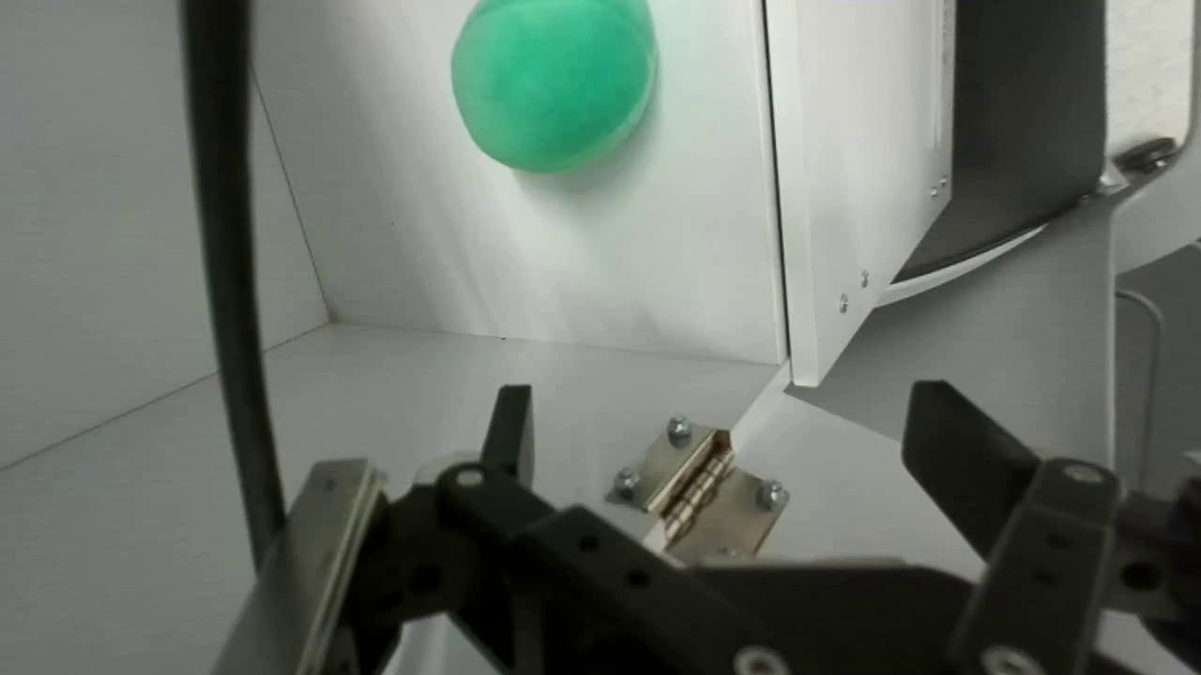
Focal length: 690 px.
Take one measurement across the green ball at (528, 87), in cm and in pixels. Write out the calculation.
True size ≈ 6.5 cm
Edges: (452, 87), (654, 87)
Size in pixels = 654 − 452 = 202 px
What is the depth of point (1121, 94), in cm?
79.9
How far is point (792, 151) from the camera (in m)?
0.225
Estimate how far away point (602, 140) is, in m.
0.218
